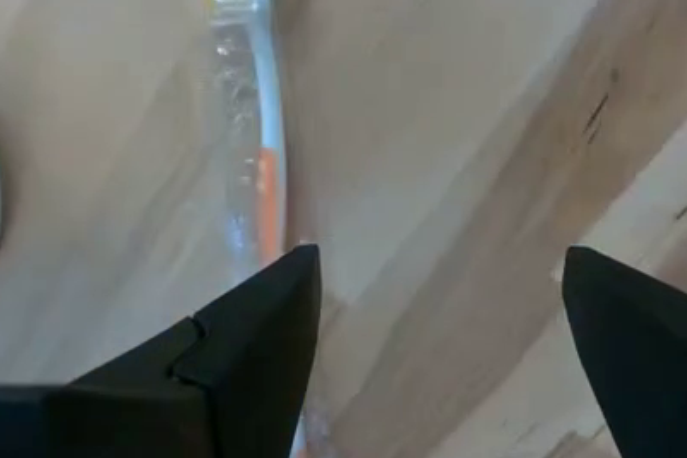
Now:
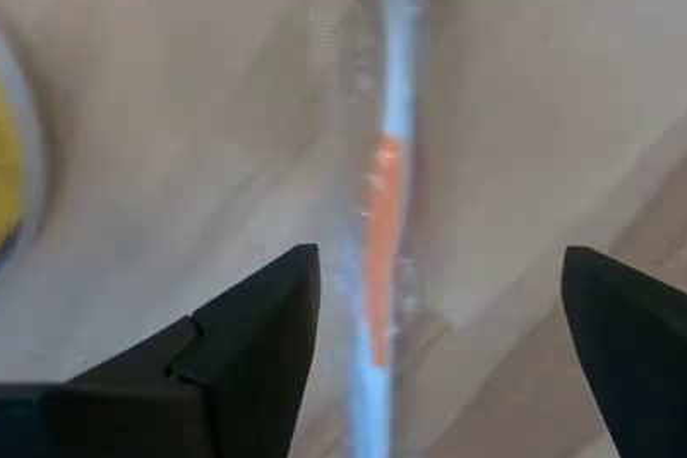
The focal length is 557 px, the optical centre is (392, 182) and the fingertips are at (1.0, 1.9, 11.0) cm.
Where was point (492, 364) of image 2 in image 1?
[384, 336]
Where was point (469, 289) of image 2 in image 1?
[355, 271]
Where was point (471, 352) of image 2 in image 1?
[365, 327]
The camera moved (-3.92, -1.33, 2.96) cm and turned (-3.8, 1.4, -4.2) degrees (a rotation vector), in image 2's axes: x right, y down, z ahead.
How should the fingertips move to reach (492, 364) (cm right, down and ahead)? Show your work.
Match in image 1: (384, 336)
Lens distortion: small
With the camera's turn undone = (384, 336) rotated by (3.8, -1.4, 4.2) degrees = (361, 296)
Disparity in x = 361 - 492 = -131 px
Pixels from centre = 361 - 392 = -31 px
Depth = (focal length * move right - pixels from centre * move ahead) / disparity = (557 * (-3.92) - (-31) * 2.96) / (-131) = (-2183.44 - (-91.76)) / (-131) = -2091.68 / (-131) = 16.0 cm
Right of the camera = (x - centre x) * depth / focal length = (492 - 392) * 16.0 / 557 = 2.9 cm
Down from the camera = (y - centre y) * depth / focal length = (364 - 182) * 16.0 / 557 = 5.2 cm
From the fingertips = (right, down, depth) - fingertips = (2.9, 5.2, 16.0) - (1.0, 1.9, 11.0) = (1.9, 3.3, 5.0) cm
Between the fingers? no
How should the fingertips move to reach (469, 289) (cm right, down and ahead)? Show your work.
Match in image 1: (355, 271)
Lens distortion: small
With the camera's turn undone = (355, 271) rotated by (3.8, -1.4, 4.2) degrees = (337, 230)
Disparity in x = 337 - 469 = -132 px
Pixels from centre = 337 - 392 = -55 px
Depth = (focal length * move right - pixels from centre * move ahead) / disparity = (557 * (-3.92) - (-55) * 2.96) / (-132) = (-2183.44 - (-162.8)) / (-132) = -2020.64 / (-132) = 15.3 cm
Right of the camera = (x - centre x) * depth / focal length = (469 - 392) * 15.3 / 557 = 2.1 cm
Down from the camera = (y - centre y) * depth / focal length = (289 - 182) * 15.3 / 557 = 2.9 cm
From the fingertips = (right, down, depth) - fingertips = (2.1, 2.9, 15.3) - (1.0, 1.9, 11.0) = (1.1, 1.0, 4.3) cm
Between the fingers? no
